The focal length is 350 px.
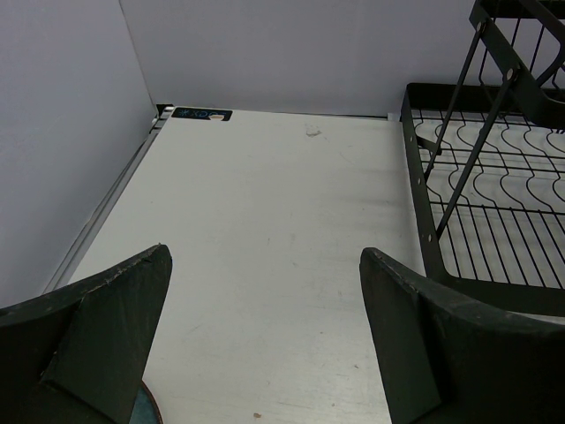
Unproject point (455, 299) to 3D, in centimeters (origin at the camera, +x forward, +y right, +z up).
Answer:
(8.6, 4.5, -2.1)

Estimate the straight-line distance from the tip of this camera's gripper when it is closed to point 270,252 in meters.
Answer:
0.289

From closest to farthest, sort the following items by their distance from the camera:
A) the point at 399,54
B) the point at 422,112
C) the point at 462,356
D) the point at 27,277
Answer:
the point at 462,356 < the point at 27,277 < the point at 399,54 < the point at 422,112

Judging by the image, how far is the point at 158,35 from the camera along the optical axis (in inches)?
22.92

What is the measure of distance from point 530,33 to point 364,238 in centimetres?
41.7

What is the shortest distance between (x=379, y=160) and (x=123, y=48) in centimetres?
45.8

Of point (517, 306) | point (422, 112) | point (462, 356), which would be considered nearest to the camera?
point (462, 356)

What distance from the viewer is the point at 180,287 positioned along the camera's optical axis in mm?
407

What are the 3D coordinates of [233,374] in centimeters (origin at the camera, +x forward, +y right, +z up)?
(34.2, -4.2, -15.7)

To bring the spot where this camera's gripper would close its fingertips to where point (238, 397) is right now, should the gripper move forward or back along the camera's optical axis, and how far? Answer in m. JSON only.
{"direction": "forward", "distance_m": 0.178}

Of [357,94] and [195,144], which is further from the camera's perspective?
[357,94]

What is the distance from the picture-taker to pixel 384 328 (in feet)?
0.378

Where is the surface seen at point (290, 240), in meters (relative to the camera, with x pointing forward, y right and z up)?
(0.448, 0.018, -0.033)

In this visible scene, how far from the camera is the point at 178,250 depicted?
0.442m

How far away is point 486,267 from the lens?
1.338ft

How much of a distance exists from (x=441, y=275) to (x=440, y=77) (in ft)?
1.315

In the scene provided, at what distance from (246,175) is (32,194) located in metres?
0.278

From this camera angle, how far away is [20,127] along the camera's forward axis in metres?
0.391

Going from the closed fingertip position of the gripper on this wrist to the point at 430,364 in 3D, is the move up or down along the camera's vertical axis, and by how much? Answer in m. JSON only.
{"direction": "down", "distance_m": 0.018}

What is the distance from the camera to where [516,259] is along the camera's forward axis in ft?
1.359

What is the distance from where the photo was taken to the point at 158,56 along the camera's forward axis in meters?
0.611

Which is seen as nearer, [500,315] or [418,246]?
[500,315]

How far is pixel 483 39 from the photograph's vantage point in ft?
1.012

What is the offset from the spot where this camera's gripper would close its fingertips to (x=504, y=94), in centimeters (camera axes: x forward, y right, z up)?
(11.2, 18.0, 10.9)

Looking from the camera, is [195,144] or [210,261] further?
[195,144]

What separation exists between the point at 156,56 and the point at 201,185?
0.273 meters

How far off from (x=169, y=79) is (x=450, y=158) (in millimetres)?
508
